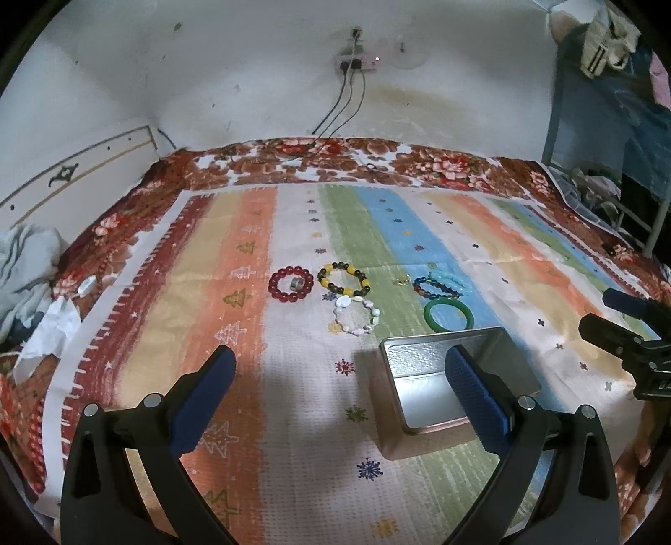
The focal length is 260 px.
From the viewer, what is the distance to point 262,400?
0.732 ft

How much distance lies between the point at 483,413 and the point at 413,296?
1.034 feet

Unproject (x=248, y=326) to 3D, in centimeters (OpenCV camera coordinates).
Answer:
(-11.5, 6.2, 30.5)

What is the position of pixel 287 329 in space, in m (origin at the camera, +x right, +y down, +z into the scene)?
(-0.064, 0.065, 0.307)

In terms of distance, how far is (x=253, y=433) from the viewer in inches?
7.61

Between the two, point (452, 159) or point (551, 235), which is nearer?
point (551, 235)

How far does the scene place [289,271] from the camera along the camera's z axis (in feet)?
1.320

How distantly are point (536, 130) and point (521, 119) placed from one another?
14.1 centimetres

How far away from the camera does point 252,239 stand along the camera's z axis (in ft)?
1.557

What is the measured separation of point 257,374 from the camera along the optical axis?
0.248 metres

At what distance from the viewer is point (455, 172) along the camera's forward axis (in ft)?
3.079

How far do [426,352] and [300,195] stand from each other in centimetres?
55.3

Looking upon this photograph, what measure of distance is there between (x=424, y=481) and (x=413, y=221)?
20.86 inches

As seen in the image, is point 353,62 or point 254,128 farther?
point 254,128

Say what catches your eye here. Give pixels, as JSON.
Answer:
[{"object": "red bead bracelet", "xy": [290, 284]}]

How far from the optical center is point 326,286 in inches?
15.01

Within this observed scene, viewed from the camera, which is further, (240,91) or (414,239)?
(240,91)

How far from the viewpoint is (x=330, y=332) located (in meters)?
0.311
